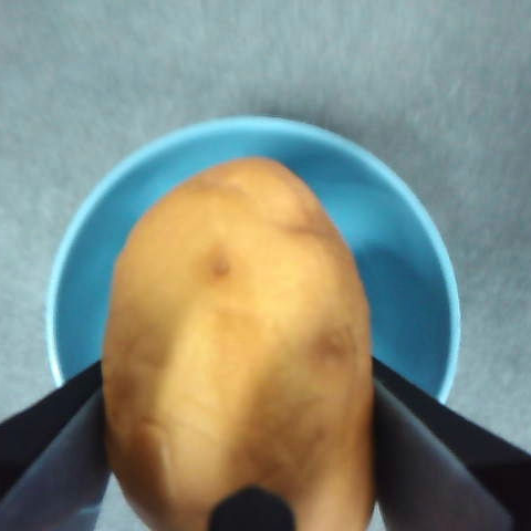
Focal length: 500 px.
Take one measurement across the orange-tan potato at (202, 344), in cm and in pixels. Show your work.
Real size: about 5.3 cm
Opposite edges: (104, 344), (371, 344)
Size in the image = 371 - 104 = 267 px
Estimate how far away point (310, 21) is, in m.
0.201
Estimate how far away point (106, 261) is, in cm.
16.8
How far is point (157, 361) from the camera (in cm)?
8.6
